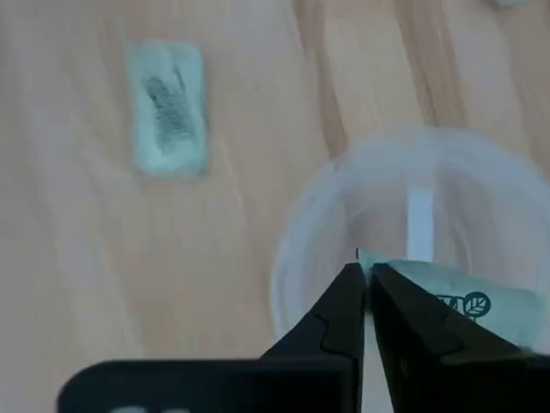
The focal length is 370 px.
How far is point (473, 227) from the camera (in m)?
0.173
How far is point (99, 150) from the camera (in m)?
0.177
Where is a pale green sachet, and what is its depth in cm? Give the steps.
Position in the image: (164, 62)
Edge pixels: (165, 41), (170, 176)
Span in the image = sqrt((170 - 165)**2 + (176 - 41)**2) = 135 px
True span ~ 6.5 cm
Depth = focal length * true span / span in the image = 370 * 6.5 / 135 = 17.8 cm
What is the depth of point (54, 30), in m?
0.177
